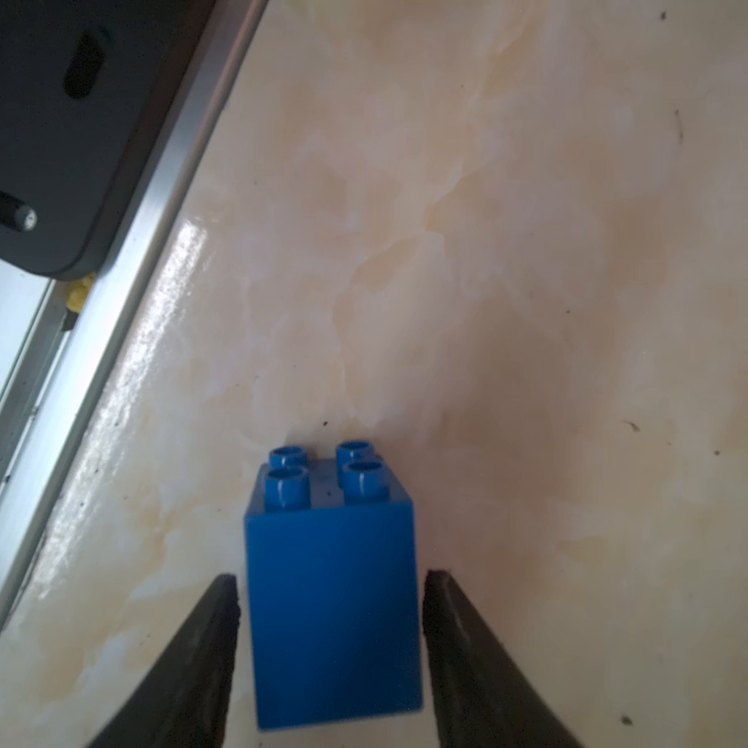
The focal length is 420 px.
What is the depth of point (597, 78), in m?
0.111
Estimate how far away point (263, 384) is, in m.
0.108
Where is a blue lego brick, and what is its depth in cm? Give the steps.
Position in the image: (330, 538)
Opposite edges: (249, 589), (416, 579)
Span in the image = sqrt((416 - 249)^2 + (589 - 579)^2) = 167 px
Physical span: about 3.1 cm
Distance = focal length * physical span / span in the image = 420 * 3.1 / 167 = 7.8 cm
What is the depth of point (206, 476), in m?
0.108
